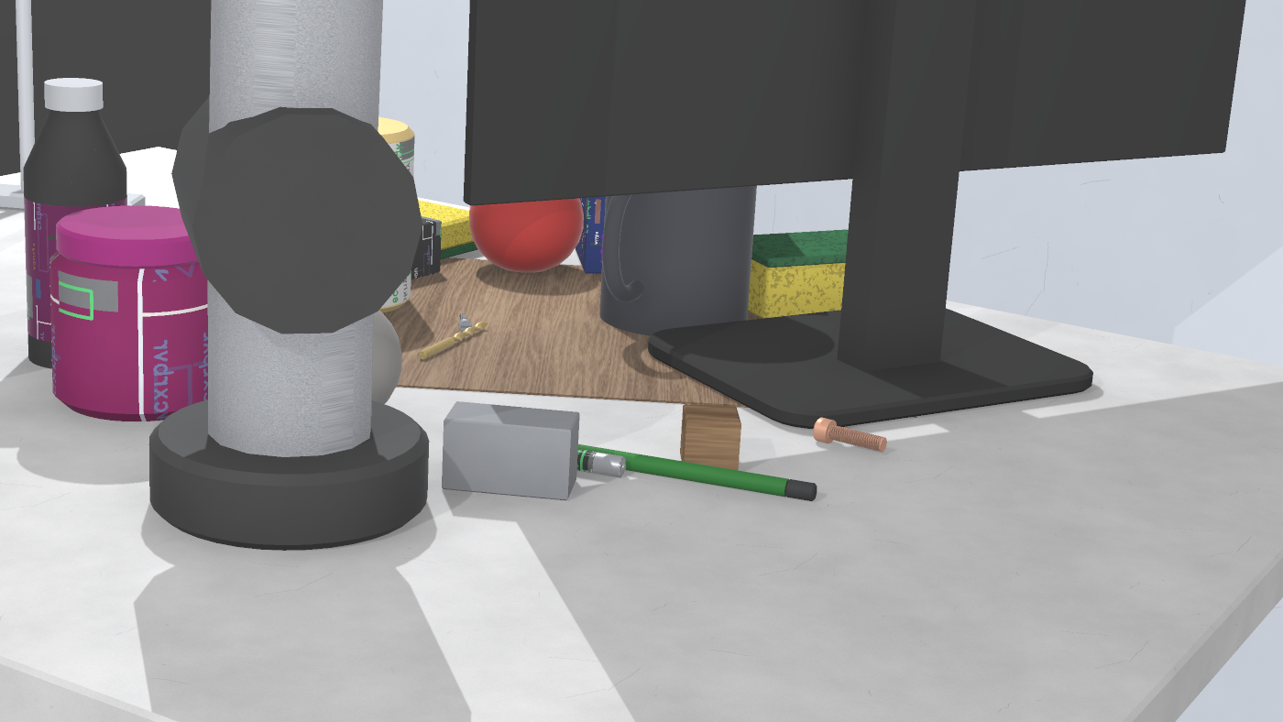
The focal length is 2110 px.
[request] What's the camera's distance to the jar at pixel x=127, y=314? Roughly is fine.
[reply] 104 centimeters
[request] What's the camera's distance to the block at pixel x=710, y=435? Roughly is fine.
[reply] 103 centimeters
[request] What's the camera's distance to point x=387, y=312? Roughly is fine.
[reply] 128 centimeters
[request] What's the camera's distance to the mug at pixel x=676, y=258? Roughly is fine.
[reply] 125 centimeters
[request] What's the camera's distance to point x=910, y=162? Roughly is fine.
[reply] 116 centimeters
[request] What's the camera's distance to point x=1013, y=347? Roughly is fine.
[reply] 125 centimeters
